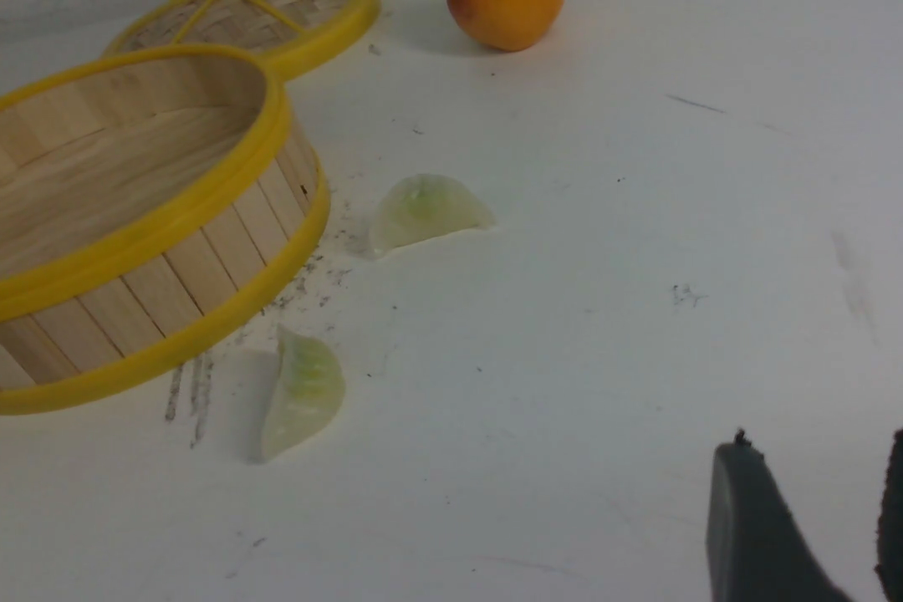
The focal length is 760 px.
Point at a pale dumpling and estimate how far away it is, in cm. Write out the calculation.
Location: (430, 207)
Opposite edges: (372, 222), (474, 195)
Apparent span = sqrt((474 - 372)**2 + (222 - 195)**2) = 106 px
Actual span ~ 5.1 cm
Depth = focal length * actual span / apparent span = 760 * 5.1 / 106 = 36.6 cm
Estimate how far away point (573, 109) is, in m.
0.445
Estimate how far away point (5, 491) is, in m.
0.309
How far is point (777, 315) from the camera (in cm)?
29.9
